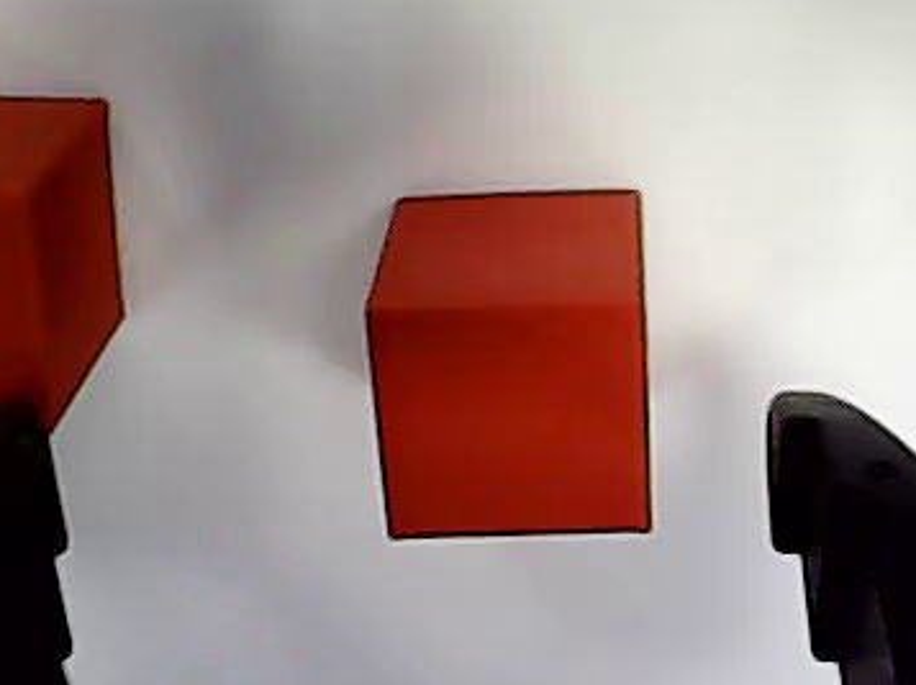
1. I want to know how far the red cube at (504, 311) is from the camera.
That's 0.100m.
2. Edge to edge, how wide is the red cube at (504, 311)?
I'd estimate 0.020m.
